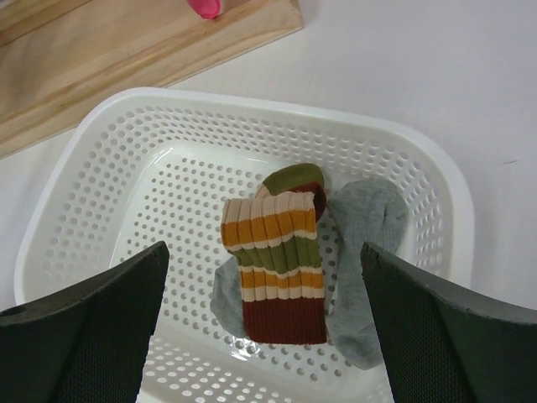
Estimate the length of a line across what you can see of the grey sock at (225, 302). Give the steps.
Actual size ≈ 6.2 cm
Opposite edges: (221, 266), (230, 333)
Apparent size = sqrt((230 - 221)^2 + (333 - 266)^2) = 68 px
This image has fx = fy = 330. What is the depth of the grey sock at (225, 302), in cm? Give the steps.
Distance from the camera = focal length * actual size / apparent size = 330 * 6.2 / 68 = 30.1 cm
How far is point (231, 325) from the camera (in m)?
0.29
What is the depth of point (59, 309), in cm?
7.5
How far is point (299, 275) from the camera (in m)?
0.27
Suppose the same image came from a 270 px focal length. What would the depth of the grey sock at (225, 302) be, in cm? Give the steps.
Distance from the camera = focal length * actual size / apparent size = 270 * 6.2 / 68 = 24.6 cm
